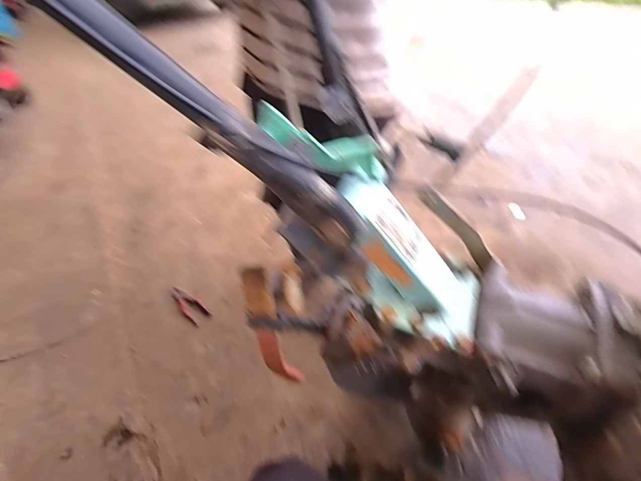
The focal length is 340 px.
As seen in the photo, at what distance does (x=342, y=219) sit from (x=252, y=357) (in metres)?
0.75

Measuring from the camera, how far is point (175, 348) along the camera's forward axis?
97.5cm

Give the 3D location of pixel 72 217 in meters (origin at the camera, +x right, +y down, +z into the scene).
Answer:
(-1.045, -0.097, 1.419)

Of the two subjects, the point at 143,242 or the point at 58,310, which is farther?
the point at 143,242

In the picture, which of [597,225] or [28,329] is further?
[597,225]

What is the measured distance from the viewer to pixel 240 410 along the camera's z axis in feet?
2.78

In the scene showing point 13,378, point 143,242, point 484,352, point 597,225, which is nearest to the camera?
point 484,352

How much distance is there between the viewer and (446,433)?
0.59 meters

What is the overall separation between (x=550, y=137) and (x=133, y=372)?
2094 millimetres

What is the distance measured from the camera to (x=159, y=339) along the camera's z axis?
993mm

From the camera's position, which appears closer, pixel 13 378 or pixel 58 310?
pixel 13 378

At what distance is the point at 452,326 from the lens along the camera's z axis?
0.39 metres

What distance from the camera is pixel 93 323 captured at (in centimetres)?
105.7

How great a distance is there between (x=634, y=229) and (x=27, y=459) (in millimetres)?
1957

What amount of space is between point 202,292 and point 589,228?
1498 millimetres

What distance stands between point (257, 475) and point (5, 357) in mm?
987

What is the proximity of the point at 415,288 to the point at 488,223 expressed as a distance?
3.264 ft

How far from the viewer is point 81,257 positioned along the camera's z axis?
1.33 meters

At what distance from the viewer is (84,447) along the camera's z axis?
2.586 feet

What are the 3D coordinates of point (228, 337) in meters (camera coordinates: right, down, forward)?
(-0.275, 0.287, 1.000)

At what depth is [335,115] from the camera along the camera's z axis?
339 millimetres

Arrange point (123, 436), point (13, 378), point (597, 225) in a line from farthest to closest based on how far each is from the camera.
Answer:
1. point (597, 225)
2. point (13, 378)
3. point (123, 436)

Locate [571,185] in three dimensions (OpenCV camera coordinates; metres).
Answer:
(1.117, -0.243, 1.496)
